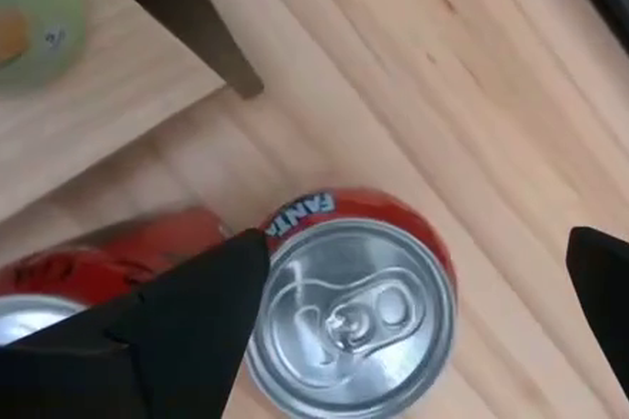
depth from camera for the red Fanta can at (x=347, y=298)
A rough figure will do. 114 millimetres
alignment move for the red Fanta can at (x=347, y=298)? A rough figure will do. left: 18 millimetres and down: 15 millimetres
